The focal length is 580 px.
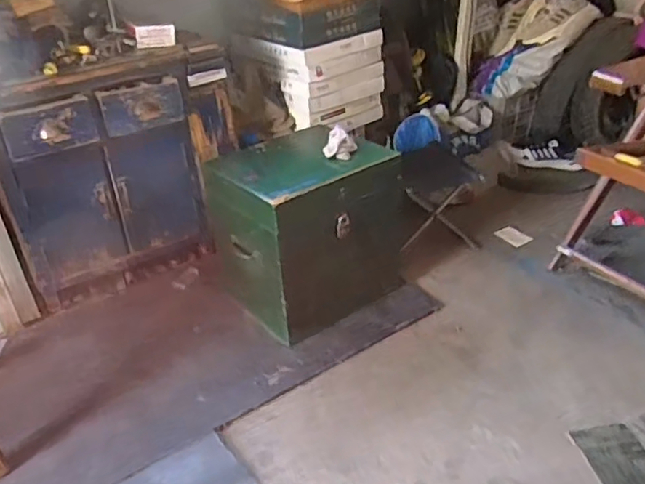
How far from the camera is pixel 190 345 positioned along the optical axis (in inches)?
51.81

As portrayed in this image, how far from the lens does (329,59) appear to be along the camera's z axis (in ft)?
4.90

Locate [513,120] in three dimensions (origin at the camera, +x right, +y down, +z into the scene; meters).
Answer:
(0.591, -0.377, 1.866)

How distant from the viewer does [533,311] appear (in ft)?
4.42

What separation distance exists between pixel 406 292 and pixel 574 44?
882 mm

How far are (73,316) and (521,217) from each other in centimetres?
121.4

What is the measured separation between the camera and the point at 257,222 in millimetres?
1191

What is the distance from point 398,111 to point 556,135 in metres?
0.50

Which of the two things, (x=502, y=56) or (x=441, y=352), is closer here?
(x=441, y=352)

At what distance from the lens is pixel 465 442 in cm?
107.1

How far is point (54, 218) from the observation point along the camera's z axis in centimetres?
131.5

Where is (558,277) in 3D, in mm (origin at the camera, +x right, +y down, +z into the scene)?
(575, 87, 1451)

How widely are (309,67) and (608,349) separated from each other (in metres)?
0.94

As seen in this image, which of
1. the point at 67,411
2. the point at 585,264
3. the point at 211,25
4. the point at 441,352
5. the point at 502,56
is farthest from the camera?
the point at 502,56

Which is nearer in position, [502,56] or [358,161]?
[358,161]

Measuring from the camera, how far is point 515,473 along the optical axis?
3.341 ft

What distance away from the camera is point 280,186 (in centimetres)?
115.5

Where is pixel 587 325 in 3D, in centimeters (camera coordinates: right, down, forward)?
(56.6, 18.1, 127.0)

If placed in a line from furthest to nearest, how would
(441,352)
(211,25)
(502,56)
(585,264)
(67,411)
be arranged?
(502,56)
(211,25)
(585,264)
(441,352)
(67,411)

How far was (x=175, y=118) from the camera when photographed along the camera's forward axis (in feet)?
4.46

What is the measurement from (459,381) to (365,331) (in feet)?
0.77

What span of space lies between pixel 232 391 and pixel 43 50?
2.599 ft

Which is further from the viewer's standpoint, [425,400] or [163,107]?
[163,107]
